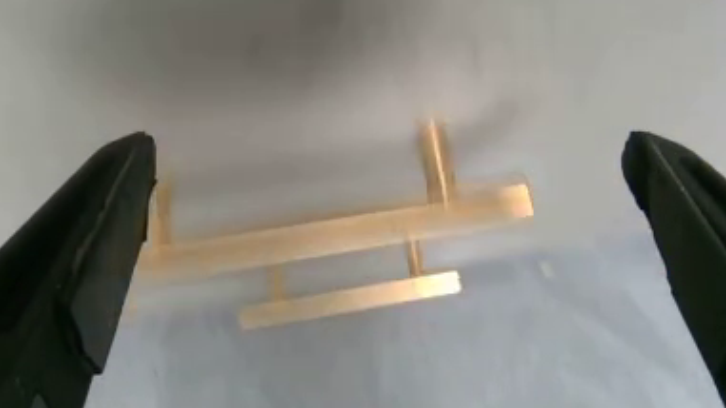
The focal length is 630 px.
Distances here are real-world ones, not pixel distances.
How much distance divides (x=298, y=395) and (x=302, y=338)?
0.057 metres

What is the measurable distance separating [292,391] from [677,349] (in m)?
0.387

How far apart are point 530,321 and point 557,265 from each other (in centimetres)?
6.3

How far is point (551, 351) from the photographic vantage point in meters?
0.640

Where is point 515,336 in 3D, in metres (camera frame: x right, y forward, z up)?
(0.154, 0.646, -0.133)

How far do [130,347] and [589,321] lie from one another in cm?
48.2

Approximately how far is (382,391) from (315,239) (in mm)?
450

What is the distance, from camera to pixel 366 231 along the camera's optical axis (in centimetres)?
23.6

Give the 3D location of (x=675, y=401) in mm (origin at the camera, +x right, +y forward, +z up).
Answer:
(303, 624, -191)

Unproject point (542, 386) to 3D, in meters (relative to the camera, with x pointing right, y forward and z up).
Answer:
(0.177, 0.636, -0.180)

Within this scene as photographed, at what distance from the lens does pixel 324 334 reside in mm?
661

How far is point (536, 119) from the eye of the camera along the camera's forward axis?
9.47 inches

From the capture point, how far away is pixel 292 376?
0.657m

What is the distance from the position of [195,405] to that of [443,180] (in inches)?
20.11

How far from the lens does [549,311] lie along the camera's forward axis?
0.648 m

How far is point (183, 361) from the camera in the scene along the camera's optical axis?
2.201 feet

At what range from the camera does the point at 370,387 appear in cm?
64.9

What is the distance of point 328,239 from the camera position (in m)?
0.235
